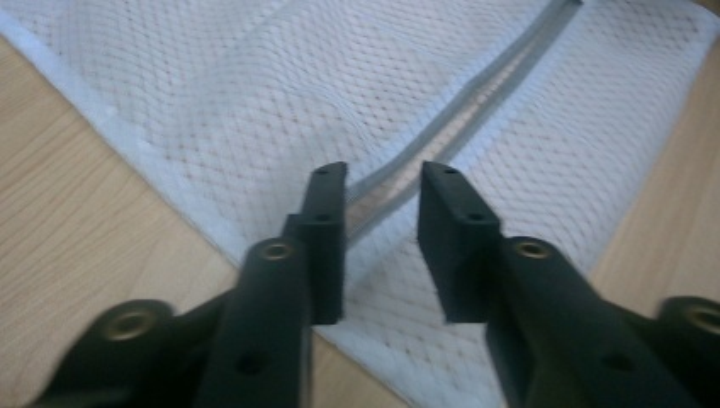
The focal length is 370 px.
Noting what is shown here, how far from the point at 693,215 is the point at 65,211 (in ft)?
0.911

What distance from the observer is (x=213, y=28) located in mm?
204

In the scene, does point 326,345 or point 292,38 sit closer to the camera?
point 326,345

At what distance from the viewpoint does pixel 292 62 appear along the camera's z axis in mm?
196

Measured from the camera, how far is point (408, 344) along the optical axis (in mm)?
137

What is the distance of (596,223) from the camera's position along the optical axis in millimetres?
165

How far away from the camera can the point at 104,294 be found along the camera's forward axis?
0.137 m

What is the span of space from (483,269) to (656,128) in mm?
174

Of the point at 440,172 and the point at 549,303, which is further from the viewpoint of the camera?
the point at 440,172

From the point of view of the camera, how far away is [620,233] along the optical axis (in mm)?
164

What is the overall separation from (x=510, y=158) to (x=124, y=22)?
218 millimetres

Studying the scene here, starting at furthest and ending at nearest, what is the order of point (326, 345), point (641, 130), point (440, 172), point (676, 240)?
1. point (641, 130)
2. point (676, 240)
3. point (326, 345)
4. point (440, 172)

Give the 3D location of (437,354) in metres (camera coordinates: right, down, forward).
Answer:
(0.028, 0.055, 0.136)

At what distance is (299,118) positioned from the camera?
18.0 cm

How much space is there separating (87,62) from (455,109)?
19.0cm

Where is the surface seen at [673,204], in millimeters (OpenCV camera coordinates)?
(148, 0, 172)

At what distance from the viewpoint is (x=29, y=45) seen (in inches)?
7.44
